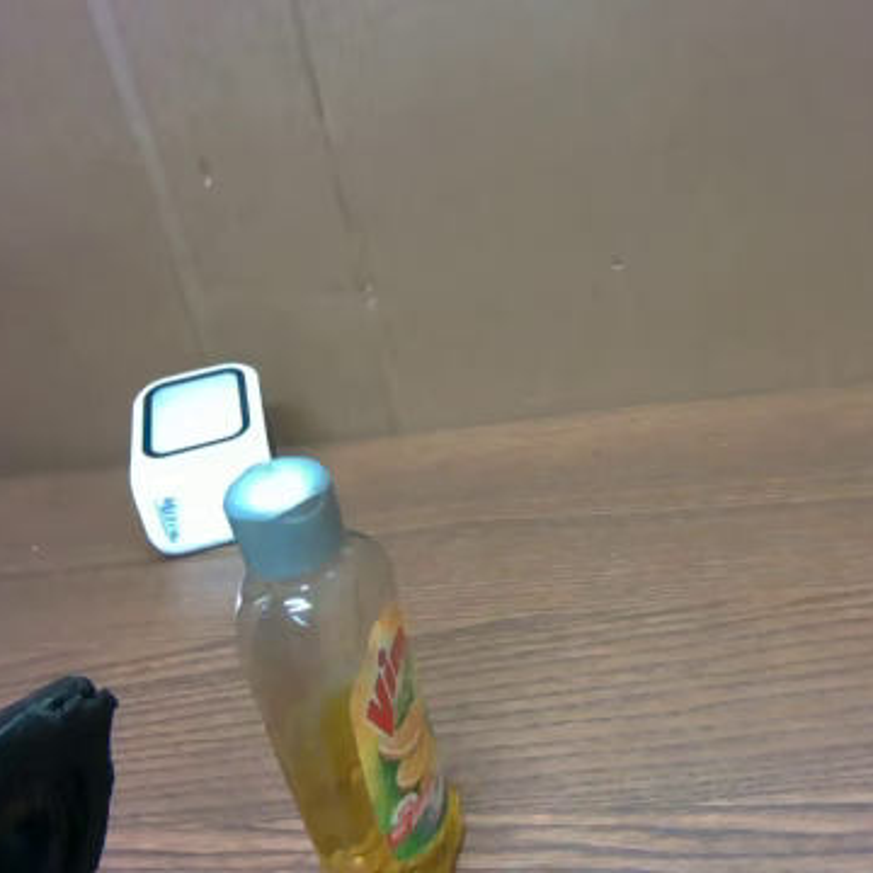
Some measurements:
fingertip advance needed to reach the yellow bottle (centimetres)	11.0
the yellow bottle offset left or right of the jaws (centimetres)	left: 5.9
